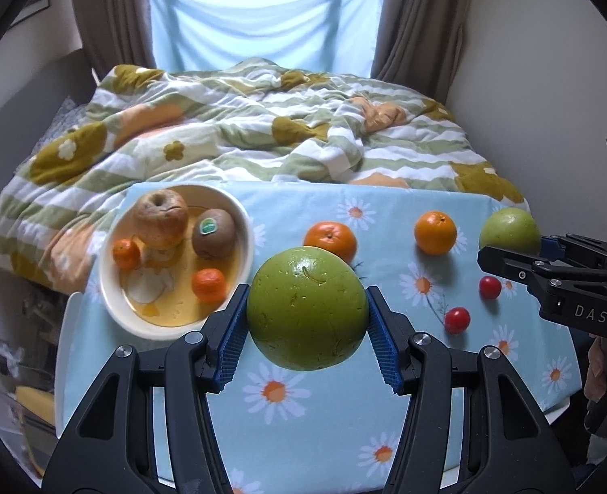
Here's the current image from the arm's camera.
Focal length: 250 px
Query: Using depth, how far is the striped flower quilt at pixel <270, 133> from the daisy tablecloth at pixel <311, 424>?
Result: 68.4 centimetres
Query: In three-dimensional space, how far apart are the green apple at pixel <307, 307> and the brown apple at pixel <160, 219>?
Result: 21.0 centimetres
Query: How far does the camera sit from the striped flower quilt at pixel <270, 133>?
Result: 65.7 centimetres
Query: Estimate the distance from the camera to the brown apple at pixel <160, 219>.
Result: 22.8 centimetres
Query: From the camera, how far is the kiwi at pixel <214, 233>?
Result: 25.0 centimetres
